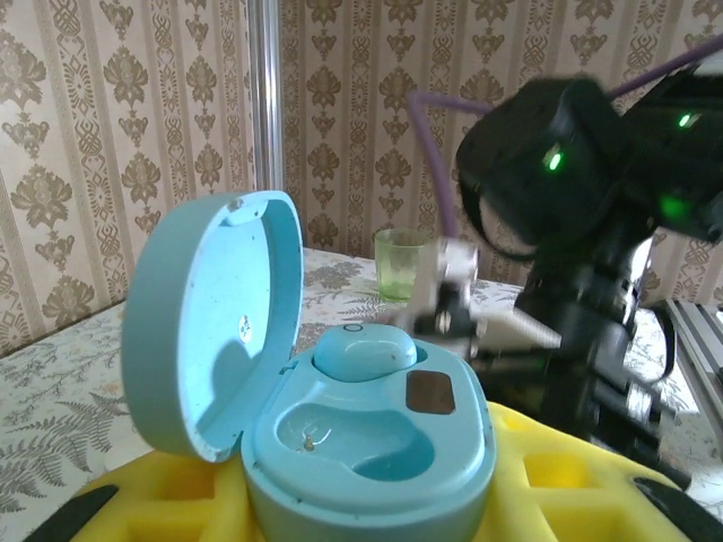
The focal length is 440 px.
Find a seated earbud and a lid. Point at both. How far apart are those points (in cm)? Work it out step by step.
Seated earbud: at (362, 350), depth ≈ 8.9 cm
Lid: at (215, 316), depth ≈ 8.9 cm
Offset across the image ≈ 3.1 cm
Depth offset = 8.9 − 8.9 = 0.0 cm
Straight-line distance = √(offset across the image² + depth offset²) = √(3.1² + 0.0²) = 3.1 cm
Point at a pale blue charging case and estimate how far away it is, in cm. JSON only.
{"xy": [368, 452], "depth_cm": 7.1}
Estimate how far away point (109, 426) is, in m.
0.390
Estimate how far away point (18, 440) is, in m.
0.371
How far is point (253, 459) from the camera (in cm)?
6.9
